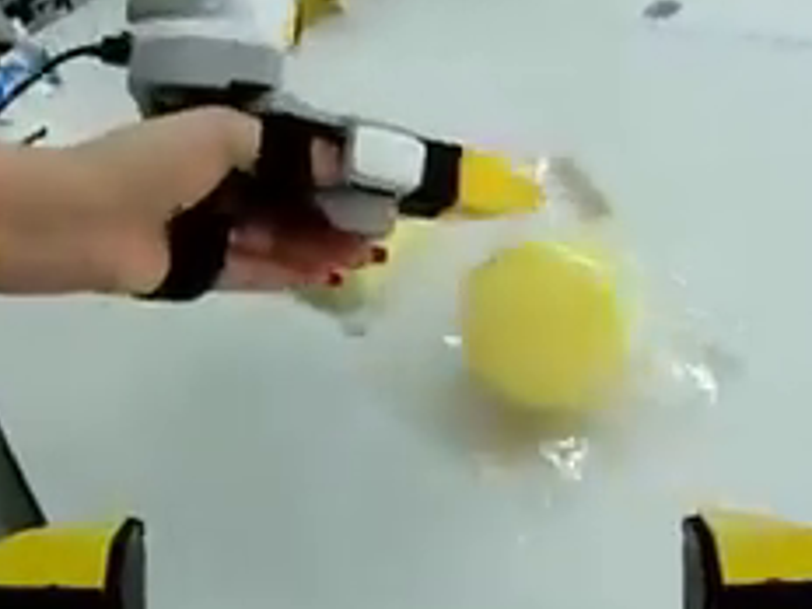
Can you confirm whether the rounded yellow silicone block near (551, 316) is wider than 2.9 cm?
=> yes
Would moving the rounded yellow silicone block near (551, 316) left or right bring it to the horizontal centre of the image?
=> left
